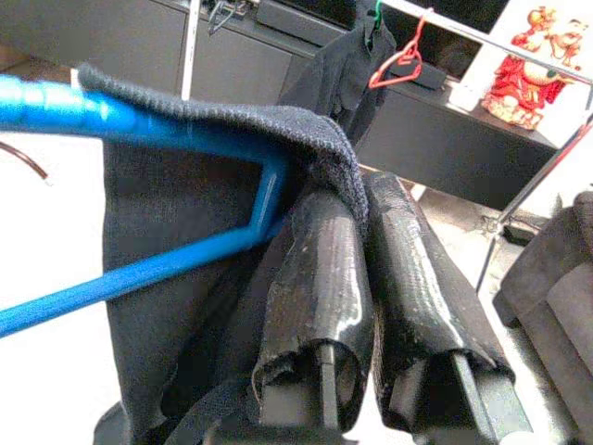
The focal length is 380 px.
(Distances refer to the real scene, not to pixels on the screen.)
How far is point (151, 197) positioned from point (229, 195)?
0.02 m

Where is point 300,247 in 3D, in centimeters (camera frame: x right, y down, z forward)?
(0.1, 0.5, 6.5)

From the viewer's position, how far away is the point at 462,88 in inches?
50.33

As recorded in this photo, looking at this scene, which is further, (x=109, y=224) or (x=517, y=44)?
(x=517, y=44)

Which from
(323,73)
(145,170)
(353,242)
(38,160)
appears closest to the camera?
(353,242)

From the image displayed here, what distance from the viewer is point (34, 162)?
0.99 metres

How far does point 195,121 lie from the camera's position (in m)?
0.08

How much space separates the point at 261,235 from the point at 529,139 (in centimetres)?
143.6

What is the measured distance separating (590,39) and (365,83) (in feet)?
3.46

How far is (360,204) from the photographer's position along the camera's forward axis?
0.07 m

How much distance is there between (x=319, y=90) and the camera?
82.5cm

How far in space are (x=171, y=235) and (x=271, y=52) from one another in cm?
113.4

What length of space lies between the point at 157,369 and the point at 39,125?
0.10m

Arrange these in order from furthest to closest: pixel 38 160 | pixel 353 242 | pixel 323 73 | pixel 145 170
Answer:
pixel 38 160 > pixel 323 73 > pixel 145 170 > pixel 353 242

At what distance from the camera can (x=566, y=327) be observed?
3.340 feet

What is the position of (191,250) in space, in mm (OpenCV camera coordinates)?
(-33, 11, 116)

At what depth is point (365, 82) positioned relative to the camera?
86.3 cm

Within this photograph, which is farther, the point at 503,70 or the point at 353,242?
the point at 503,70

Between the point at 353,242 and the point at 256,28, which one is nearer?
the point at 353,242

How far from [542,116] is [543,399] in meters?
0.99

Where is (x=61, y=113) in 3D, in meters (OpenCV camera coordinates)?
(-0.042, -0.019, 0.066)

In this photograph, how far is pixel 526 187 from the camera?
3.622 feet

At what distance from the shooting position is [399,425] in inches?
2.65
